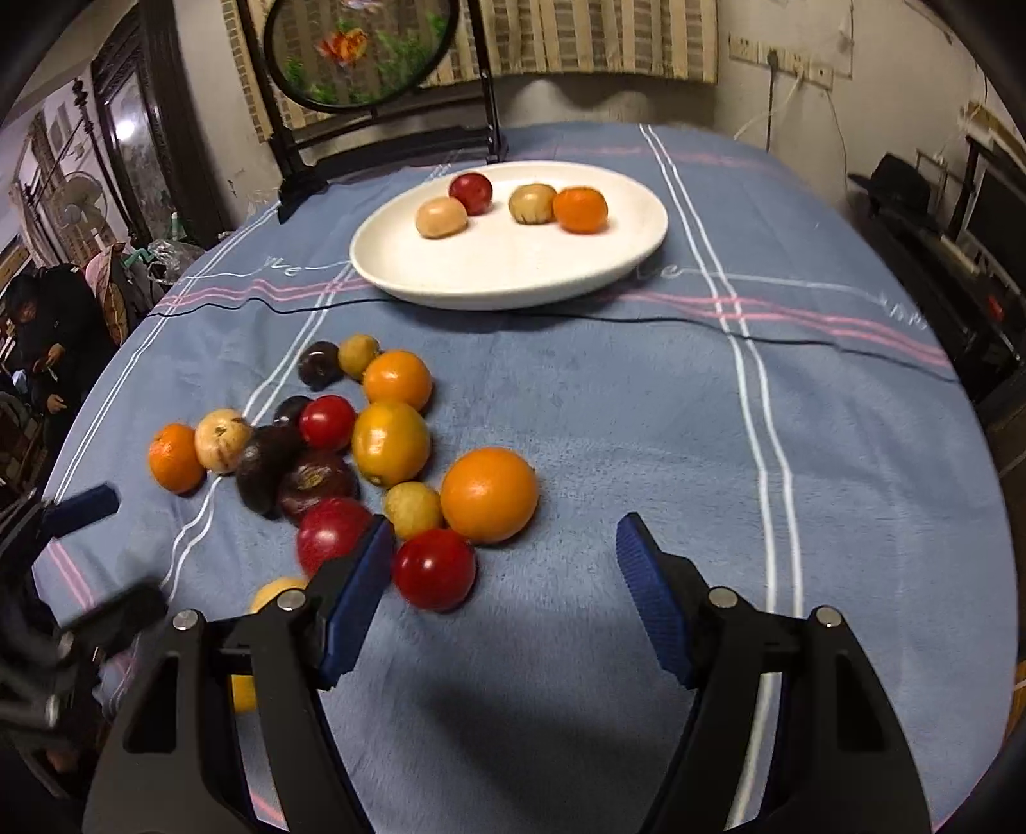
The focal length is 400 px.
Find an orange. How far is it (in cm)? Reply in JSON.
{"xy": [489, 491], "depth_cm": 14.1}
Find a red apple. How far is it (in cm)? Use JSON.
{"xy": [472, 189], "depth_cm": 31.6}
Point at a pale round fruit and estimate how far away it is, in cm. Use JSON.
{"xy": [358, 351], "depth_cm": 22.2}
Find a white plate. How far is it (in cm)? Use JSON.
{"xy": [500, 265], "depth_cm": 28.0}
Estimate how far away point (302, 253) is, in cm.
36.7
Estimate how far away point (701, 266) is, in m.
0.253
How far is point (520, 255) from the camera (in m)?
0.286
